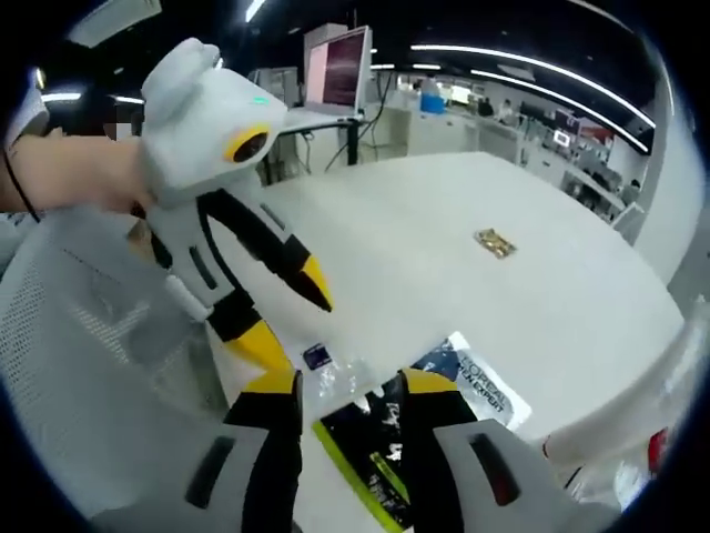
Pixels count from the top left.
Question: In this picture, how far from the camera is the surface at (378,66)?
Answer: That's 3581 millimeters.

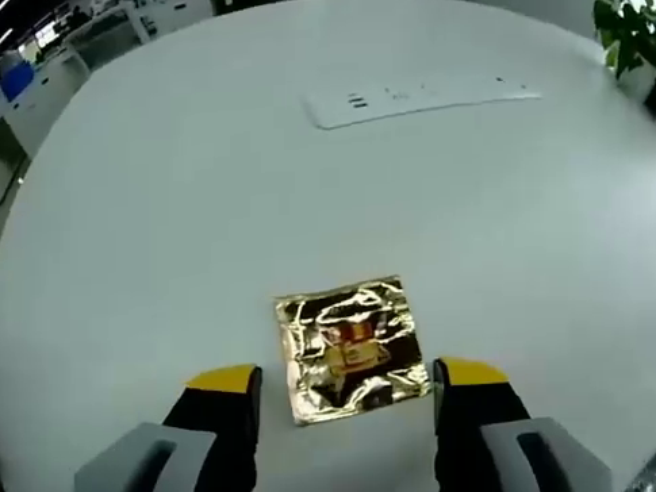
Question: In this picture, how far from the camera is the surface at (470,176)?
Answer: That's 189 millimeters.

